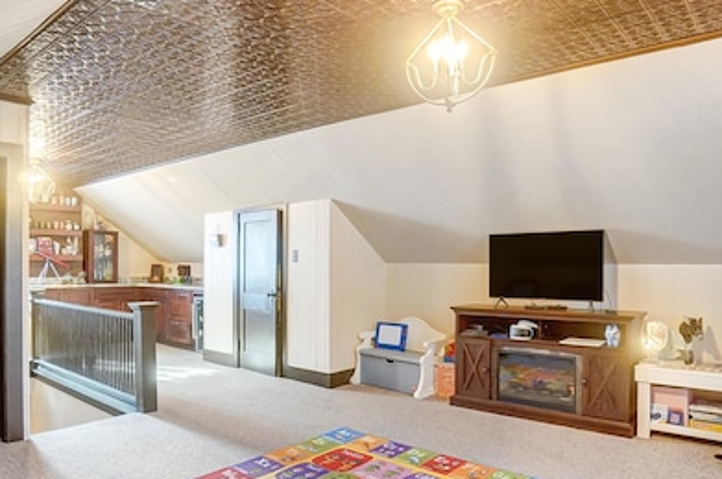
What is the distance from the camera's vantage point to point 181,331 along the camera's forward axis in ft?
28.3

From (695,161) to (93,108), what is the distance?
4.61 meters

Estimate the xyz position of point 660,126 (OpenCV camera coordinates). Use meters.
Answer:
(1.99, -0.74, 3.52)

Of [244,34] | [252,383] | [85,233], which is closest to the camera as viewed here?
[244,34]

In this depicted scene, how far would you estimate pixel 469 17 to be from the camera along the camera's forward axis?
109 inches

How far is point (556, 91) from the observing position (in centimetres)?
365

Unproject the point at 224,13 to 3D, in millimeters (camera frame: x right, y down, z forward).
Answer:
(-682, -1126, 2832)

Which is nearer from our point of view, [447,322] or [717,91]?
[717,91]

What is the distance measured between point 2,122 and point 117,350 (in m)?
2.20

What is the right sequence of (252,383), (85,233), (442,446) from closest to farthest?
(442,446) → (252,383) → (85,233)

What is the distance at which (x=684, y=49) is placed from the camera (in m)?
3.07

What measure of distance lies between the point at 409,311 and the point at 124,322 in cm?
307

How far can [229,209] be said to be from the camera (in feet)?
23.5

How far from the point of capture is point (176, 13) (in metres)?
2.83

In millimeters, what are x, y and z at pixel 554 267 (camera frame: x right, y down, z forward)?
(1753, 259, 4751)

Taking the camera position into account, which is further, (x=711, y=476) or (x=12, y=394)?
(x=12, y=394)

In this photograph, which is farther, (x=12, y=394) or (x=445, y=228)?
(x=445, y=228)

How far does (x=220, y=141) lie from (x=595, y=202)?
3.61 metres

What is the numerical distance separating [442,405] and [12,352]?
360 centimetres

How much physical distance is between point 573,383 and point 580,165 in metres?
1.82

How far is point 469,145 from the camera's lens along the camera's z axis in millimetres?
4363

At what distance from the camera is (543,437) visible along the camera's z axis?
4061 millimetres

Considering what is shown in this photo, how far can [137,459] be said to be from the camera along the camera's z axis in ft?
12.0
